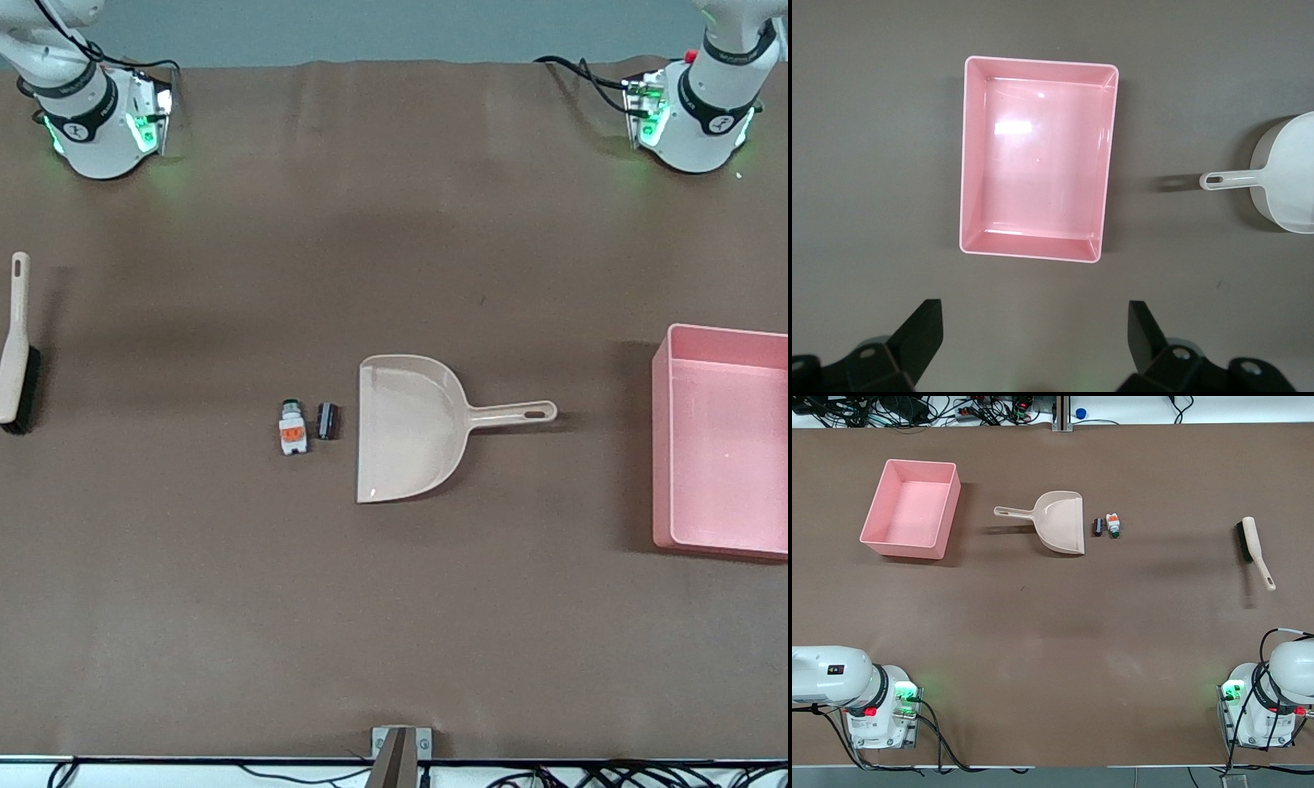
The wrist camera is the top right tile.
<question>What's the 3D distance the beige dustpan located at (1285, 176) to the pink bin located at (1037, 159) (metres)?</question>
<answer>0.484 m</answer>
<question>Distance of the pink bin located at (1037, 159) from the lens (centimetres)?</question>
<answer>60.9 cm</answer>
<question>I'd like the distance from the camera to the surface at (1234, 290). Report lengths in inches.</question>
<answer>25.5 in</answer>
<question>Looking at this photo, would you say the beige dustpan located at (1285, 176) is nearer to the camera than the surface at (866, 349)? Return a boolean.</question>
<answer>false</answer>
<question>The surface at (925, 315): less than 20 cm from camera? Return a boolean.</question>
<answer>true</answer>
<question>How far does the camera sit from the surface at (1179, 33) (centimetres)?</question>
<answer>57.5 cm</answer>
